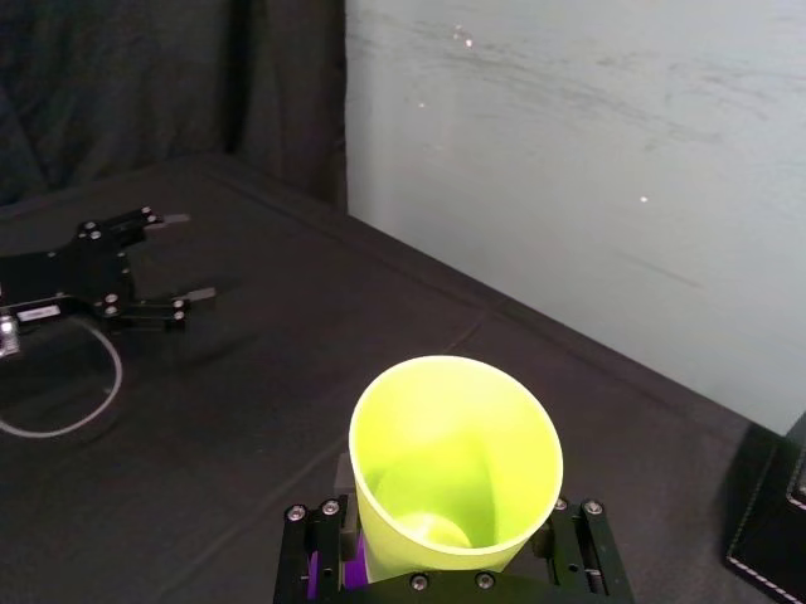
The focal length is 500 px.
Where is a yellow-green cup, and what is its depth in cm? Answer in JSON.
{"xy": [457, 456], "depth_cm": 17.5}
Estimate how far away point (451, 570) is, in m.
0.128
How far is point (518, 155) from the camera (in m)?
0.767
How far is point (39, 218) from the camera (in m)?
0.635
